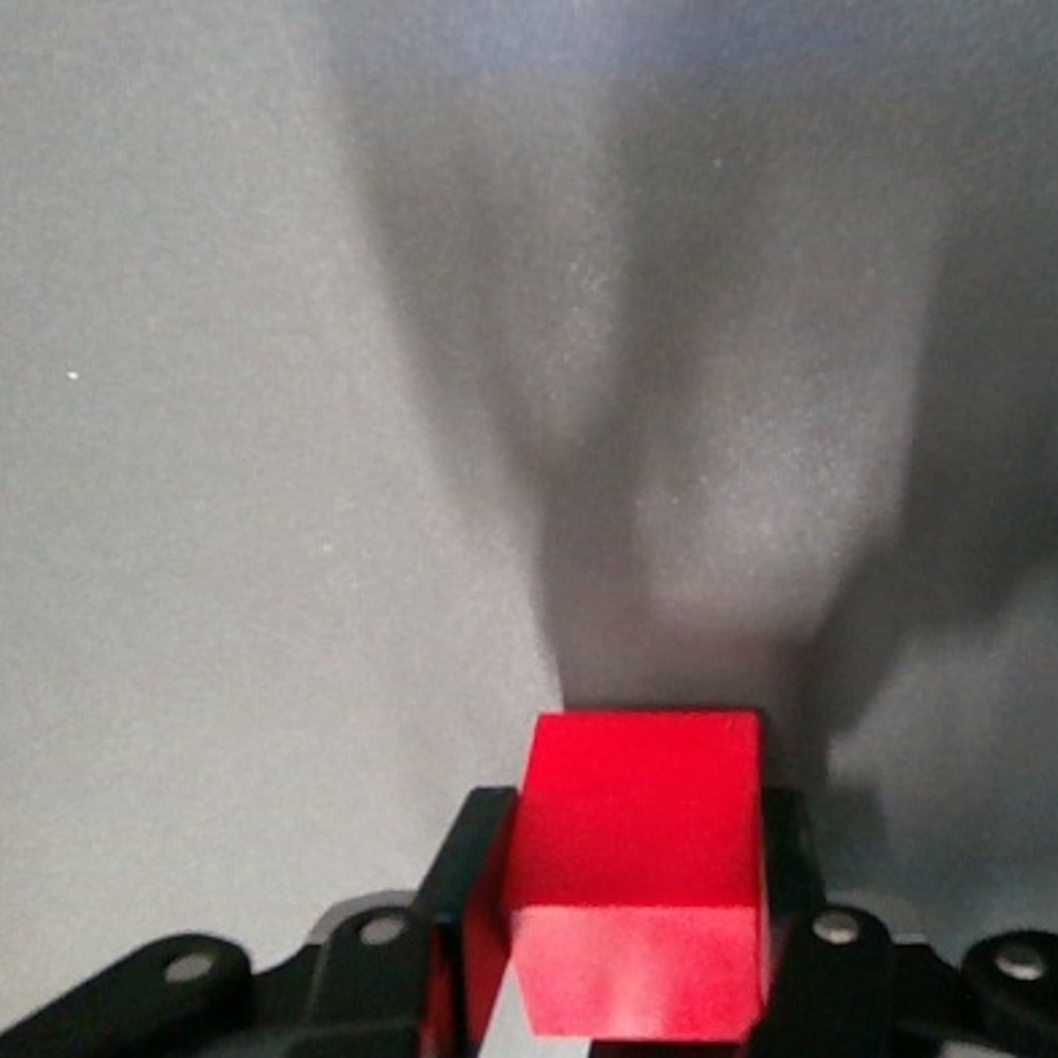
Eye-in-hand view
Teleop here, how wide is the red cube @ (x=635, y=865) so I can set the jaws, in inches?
1.4 inches.

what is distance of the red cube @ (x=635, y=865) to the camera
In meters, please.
0.141 meters.

